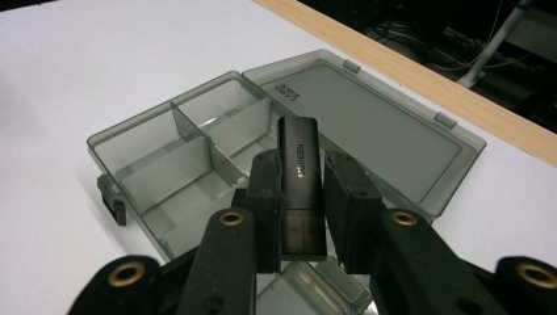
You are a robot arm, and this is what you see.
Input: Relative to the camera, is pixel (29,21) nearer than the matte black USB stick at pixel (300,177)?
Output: No.
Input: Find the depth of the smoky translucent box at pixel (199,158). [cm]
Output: Roughly 21.1 cm.
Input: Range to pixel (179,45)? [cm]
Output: Roughly 34.4 cm.
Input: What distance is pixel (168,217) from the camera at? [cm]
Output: Roughly 20.4 cm.
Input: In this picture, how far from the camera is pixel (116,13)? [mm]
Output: Roughly 378 mm.
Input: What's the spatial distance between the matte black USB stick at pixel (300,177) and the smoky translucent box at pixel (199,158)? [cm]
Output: Roughly 13.5 cm.
